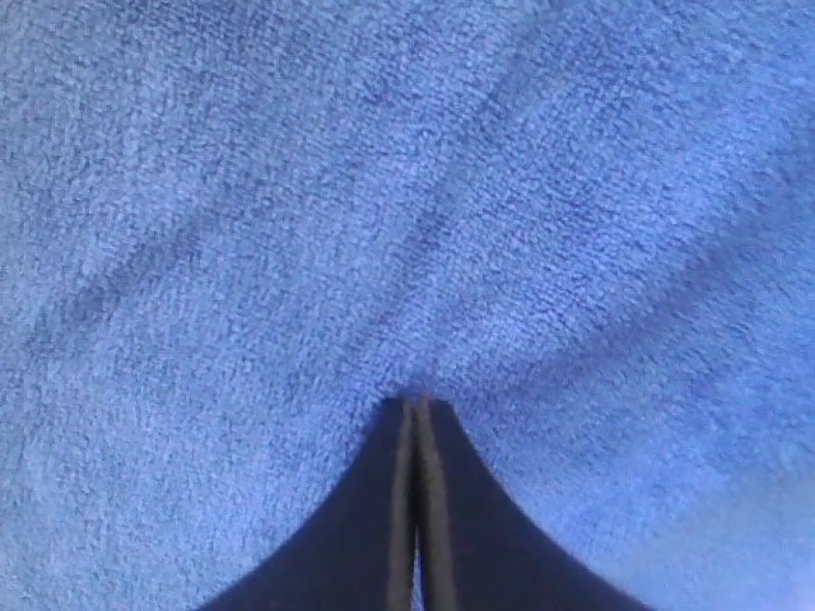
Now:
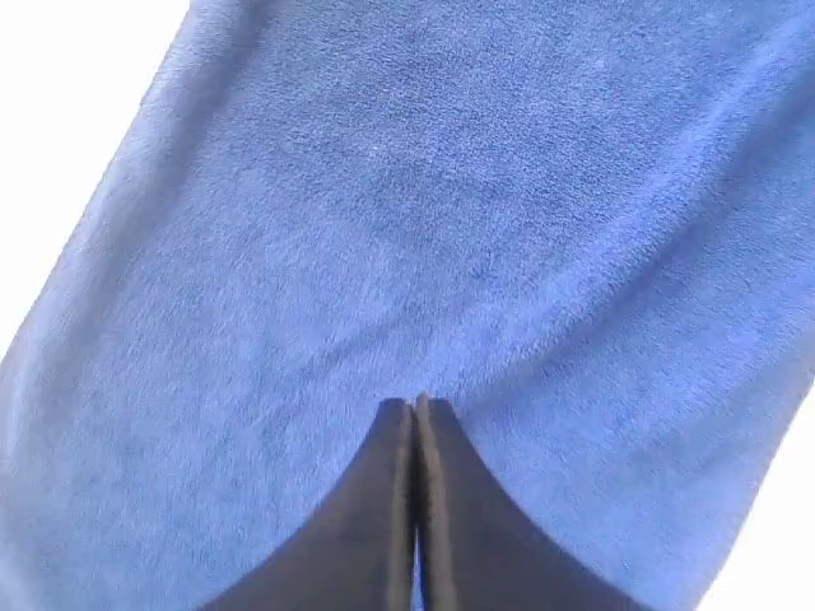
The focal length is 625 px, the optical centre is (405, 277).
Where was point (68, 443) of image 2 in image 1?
out of view
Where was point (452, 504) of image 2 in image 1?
on the gripper
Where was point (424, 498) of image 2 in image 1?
on the gripper
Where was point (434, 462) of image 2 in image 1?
on the gripper
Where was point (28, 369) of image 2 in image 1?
out of view
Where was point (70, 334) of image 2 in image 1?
out of view
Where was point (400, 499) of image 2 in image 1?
on the gripper
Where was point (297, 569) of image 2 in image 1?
on the gripper
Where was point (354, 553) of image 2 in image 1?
on the gripper
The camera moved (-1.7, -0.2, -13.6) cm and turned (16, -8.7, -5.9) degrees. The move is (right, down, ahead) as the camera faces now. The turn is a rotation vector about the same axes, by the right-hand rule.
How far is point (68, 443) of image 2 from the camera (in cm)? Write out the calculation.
Match in image 1: out of view, so can't triangulate
Depth by eye ~ 25.5 cm
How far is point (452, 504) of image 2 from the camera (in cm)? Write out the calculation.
Match in image 1: it moves with the camera, so can't triangulate
Depth by eye ~ 8.0 cm
